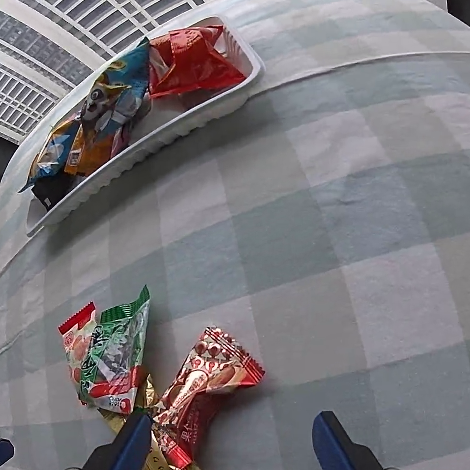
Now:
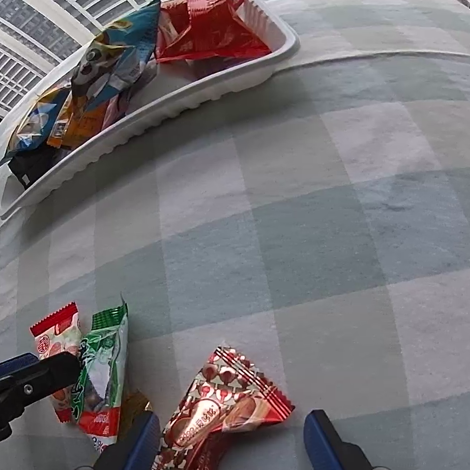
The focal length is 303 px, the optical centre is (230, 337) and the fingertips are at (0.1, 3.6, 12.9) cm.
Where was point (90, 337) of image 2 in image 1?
[104, 326]
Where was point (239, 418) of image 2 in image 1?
[220, 382]
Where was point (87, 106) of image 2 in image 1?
[96, 138]
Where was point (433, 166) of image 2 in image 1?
[383, 162]
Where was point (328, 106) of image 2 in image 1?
[293, 123]
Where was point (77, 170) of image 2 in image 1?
[92, 193]
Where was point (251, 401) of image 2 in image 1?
[232, 369]
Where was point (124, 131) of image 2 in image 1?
[129, 158]
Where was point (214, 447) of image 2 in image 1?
[202, 408]
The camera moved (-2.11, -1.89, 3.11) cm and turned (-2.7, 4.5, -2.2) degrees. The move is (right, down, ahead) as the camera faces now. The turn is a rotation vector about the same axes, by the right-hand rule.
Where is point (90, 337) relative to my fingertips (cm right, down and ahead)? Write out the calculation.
Same point in image 1: (104, 326)
Lens distortion: large, but it mostly cancels out here
With the camera's turn undone = (104, 326) rotated by (2.7, -4.5, 2.2) degrees = (75, 305)
Shift in y = 305 - 337 = -32 px
Pixels from centre = 305 - 337 = -32 px
Depth = (focal length × move down - pixels from centre × move ahead) / shift = (303 × (-1.89) - (-32) × 3.11) / (-32) = (-572.67 - (-99.52)) / (-32) = -473.15 / (-32) = 14.8 cm
Right of the camera ≈ -7.4 cm
Down from the camera ≈ 0.0 cm
Offset = (right, down, depth) - fingertips = (-7.4, 0.0, 14.8) - (0.1, 3.6, 12.9) = (-7.5, -3.6, 1.9) cm
Would the fingertips close on that exact spot? no
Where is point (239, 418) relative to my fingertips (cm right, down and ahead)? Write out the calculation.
Same point in image 1: (220, 382)
Lens distortion: small
With the camera's turn undone = (220, 382) rotated by (2.7, -4.5, 2.2) degrees = (195, 367)
Shift in y = 367 - 418 = -51 px
Pixels from centre = 367 - 337 = 30 px
Depth = (focal length × move down - pixels from centre × move ahead) / shift = (303 × (-1.89) - 30 × 3.11) / (-51) = (-572.67 - 93.3) / (-51) = -665.97 / (-51) = 13.1 cm
Right of the camera = (x - centre x) × depth / focal length = (239 - 230) × 13.1 / 303 = 0.4 cm
Down from the camera = (y - centre y) × depth / focal length = (418 - 337) × 13.1 / 303 = 3.5 cm
Offset = (right, down, depth) - fingertips = (0.4, 3.5, 13.1) - (0.1, 3.6, 12.9) = (0.3, -0.1, 0.2) cm
Would the fingertips close on that exact spot? yes
